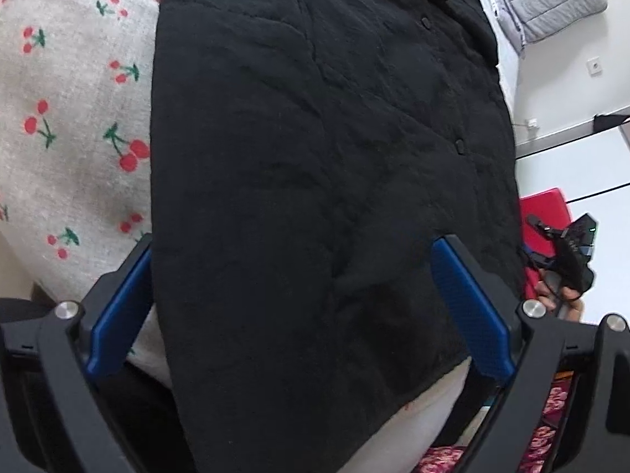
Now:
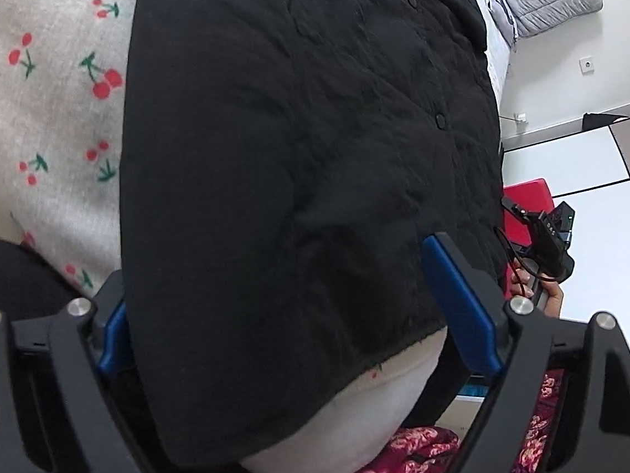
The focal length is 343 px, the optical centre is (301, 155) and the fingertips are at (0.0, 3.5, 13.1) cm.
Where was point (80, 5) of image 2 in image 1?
[97, 69]
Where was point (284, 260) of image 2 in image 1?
[324, 334]
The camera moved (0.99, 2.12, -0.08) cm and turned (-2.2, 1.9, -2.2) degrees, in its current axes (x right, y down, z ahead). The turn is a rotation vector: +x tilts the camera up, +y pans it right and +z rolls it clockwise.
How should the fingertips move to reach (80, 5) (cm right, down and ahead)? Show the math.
In image 1: (97, 69)
Lens distortion: too large to triangulate
Depth by eye ~ 11.4 cm
Right of the camera ~ -9.5 cm
Down from the camera ~ -6.5 cm
From the fingertips = (right, down, depth) - fingertips = (-9.5, -6.5, 11.4) - (0.0, 3.5, 13.1) = (-9.5, -10.0, -1.7) cm
If I closed now, would that point be between the fingertips? no
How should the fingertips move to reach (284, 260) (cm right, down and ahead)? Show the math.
In image 1: (324, 334)
Lens distortion: too large to triangulate
Depth by eye ~ 12.8 cm
Right of the camera = (x - centre x) * depth / focal length = (284 - 301) * 12.8 / 343 = -0.6 cm
Down from the camera = (y - centre y) * depth / focal length = (260 - 155) * 12.8 / 343 = 3.9 cm
From the fingertips = (right, down, depth) - fingertips = (-0.6, 3.9, 12.8) - (0.0, 3.5, 13.1) = (-0.6, 0.4, -0.3) cm
If I closed now, would that point be between the fingertips? yes
